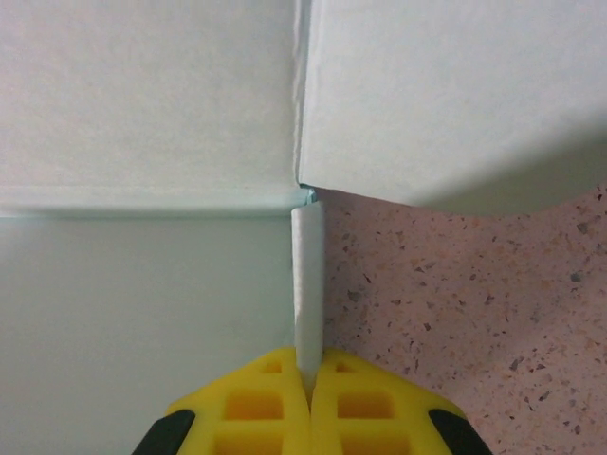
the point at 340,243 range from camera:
0.122 meters
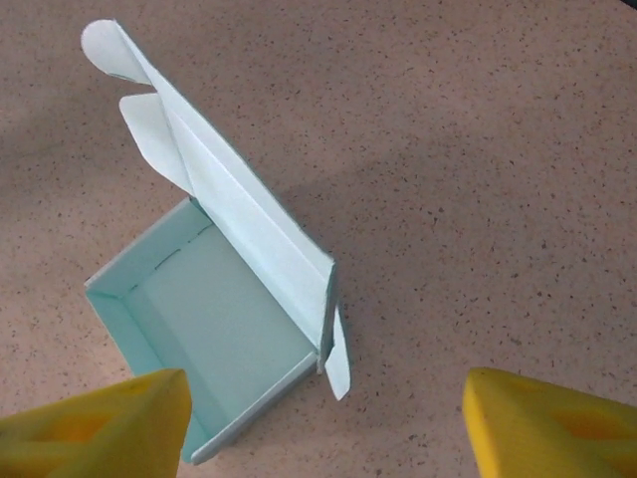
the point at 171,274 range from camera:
0.319 meters
